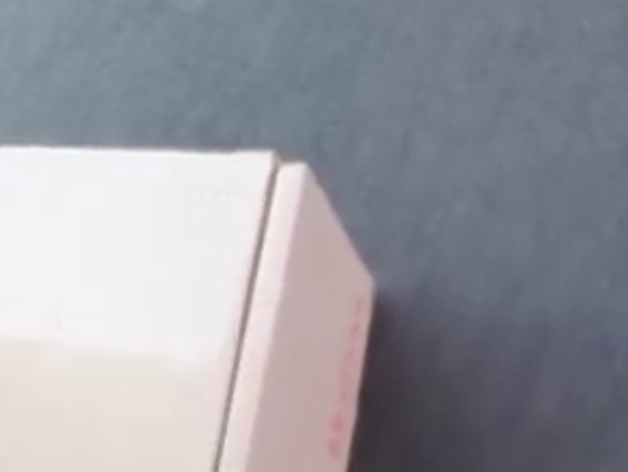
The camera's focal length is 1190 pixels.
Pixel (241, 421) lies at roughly 9.4 in from the camera.
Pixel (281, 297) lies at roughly 9.8 in from the camera.
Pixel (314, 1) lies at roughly 14.8 in from the camera.
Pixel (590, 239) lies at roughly 12.9 in from the camera.
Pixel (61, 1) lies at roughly 15.8 in from the camera.
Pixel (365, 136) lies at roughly 14.0 in from the camera.
